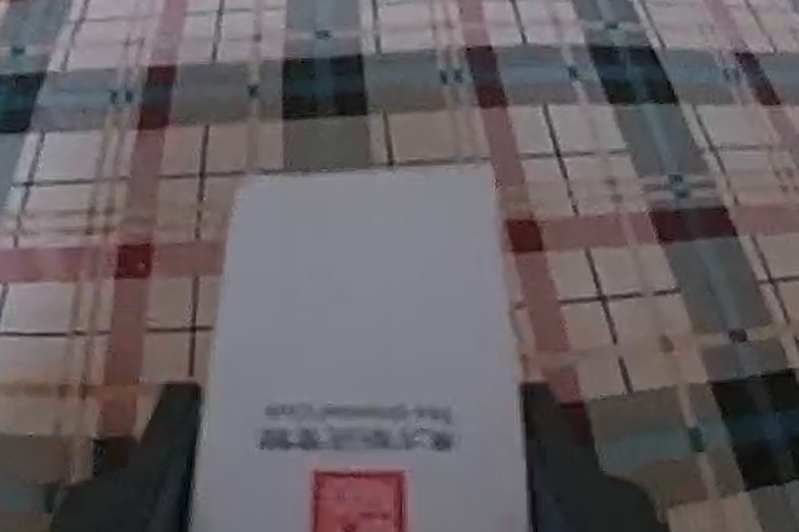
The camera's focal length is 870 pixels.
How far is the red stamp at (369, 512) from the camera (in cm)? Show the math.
Actual span ≈ 1.1 cm
Edge pixels: (313, 512), (405, 512)
Span in the image = 405 − 313 = 92 px
Depth = focal length × actual span ÷ span in the image = 870 × 1.1 ÷ 92 = 10.4 cm
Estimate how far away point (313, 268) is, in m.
0.120
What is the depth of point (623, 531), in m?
0.085
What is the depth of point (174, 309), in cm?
17.0
